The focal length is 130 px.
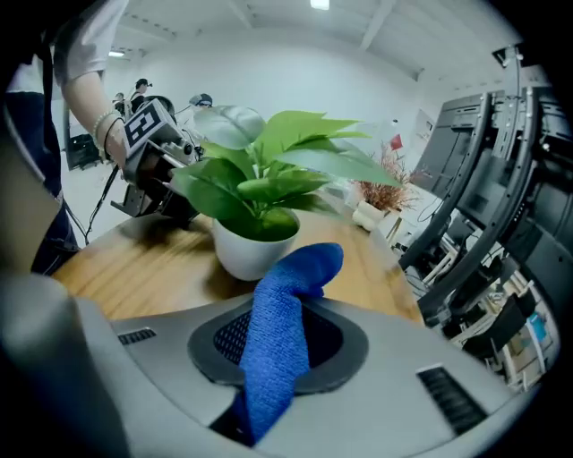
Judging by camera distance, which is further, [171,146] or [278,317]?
[171,146]

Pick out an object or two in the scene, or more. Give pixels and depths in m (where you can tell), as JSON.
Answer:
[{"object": "blue cloth", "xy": [301, 264], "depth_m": 0.097}, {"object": "pot", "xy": [246, 250]}]

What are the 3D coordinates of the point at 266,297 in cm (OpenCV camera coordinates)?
(-1.1, 4.2, 7.6)

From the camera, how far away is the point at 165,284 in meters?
0.122

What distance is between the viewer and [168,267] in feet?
0.457

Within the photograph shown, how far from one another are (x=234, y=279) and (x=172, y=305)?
0.260 ft

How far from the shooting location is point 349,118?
1405 mm

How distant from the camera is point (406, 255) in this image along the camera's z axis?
448 millimetres

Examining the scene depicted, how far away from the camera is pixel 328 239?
0.313 meters

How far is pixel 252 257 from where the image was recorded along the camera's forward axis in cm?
12.7

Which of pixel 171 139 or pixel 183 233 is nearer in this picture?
pixel 171 139

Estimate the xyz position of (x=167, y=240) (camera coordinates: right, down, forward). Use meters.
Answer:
(-0.180, 0.018, 0.169)

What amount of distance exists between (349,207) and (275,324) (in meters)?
0.597

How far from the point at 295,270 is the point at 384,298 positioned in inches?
9.11

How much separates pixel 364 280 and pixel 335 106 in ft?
6.935

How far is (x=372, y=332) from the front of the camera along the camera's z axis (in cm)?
4.8

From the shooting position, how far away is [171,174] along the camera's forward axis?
0.441 feet

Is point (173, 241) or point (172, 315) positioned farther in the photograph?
point (173, 241)
